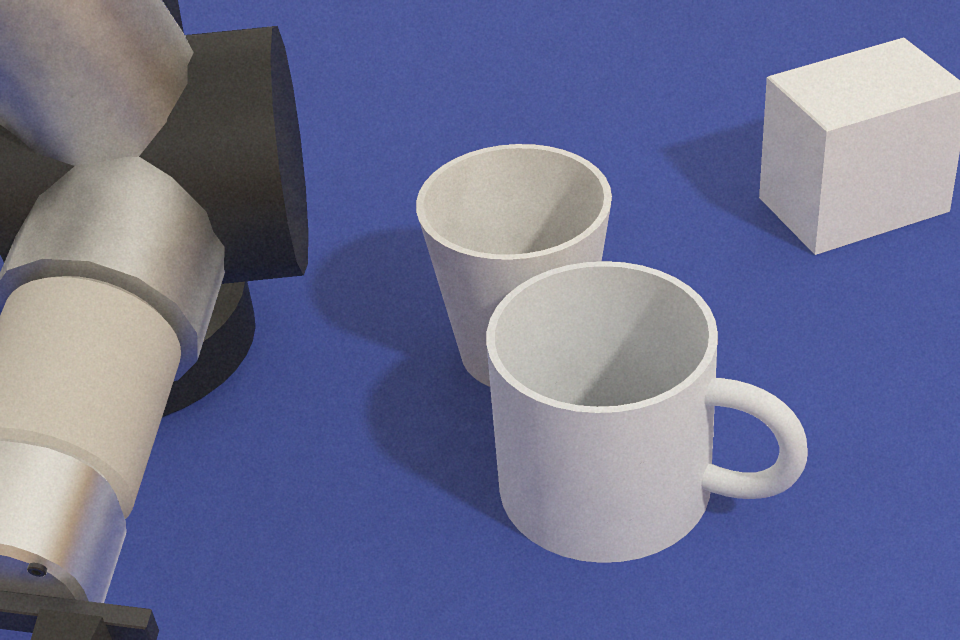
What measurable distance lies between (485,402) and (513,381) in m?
0.11

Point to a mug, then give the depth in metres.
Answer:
(621, 452), 0.522 metres

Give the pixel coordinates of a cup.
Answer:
(507, 221)

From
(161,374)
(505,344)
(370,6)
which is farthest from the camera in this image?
(370,6)

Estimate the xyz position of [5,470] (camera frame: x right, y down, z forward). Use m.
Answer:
(-0.125, 0.040, 0.396)

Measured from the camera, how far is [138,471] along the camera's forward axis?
1.408 feet

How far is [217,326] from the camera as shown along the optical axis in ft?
2.07

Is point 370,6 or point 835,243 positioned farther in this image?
point 370,6

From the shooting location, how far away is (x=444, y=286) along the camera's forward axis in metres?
0.61

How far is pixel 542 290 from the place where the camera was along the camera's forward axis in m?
0.57

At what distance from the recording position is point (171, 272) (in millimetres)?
449

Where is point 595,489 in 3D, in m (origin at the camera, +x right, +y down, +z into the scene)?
(0.041, 0.060, 0.535)

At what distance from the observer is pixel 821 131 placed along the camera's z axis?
65.0 centimetres

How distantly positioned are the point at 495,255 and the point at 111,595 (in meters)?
0.19

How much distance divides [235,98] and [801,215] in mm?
318

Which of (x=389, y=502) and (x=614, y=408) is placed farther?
(x=389, y=502)

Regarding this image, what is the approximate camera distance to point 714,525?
57.0 cm

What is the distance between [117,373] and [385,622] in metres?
0.17

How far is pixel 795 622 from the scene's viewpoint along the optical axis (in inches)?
20.98
